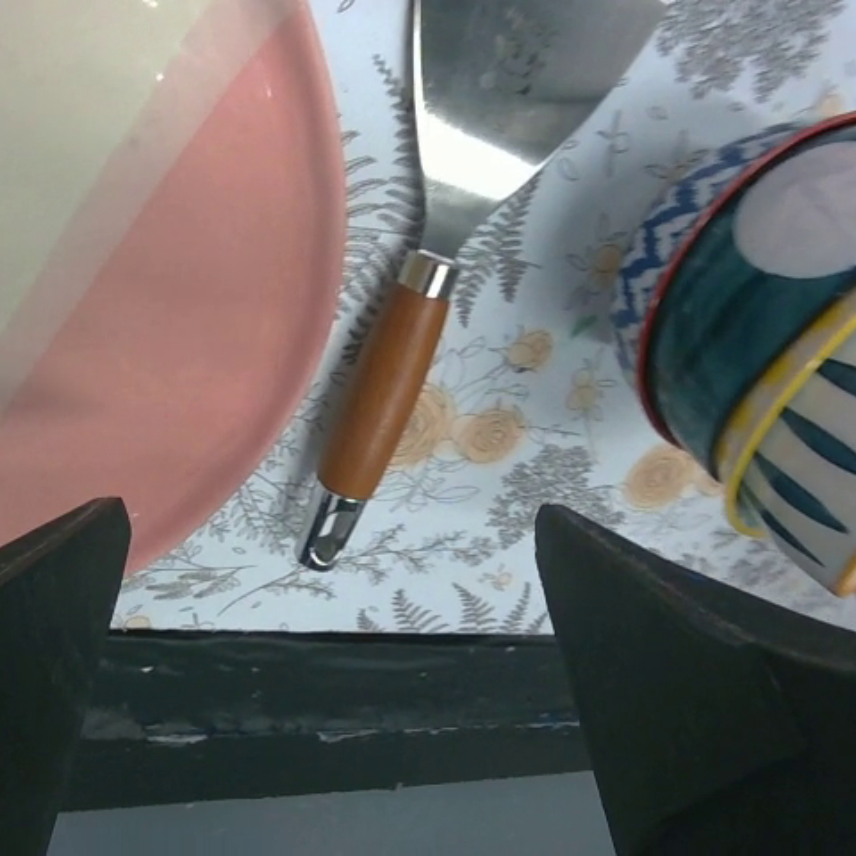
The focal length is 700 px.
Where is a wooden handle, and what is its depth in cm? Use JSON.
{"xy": [403, 339], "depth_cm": 23.0}
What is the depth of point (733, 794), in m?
0.076
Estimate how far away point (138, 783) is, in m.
0.347
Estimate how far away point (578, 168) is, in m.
0.237
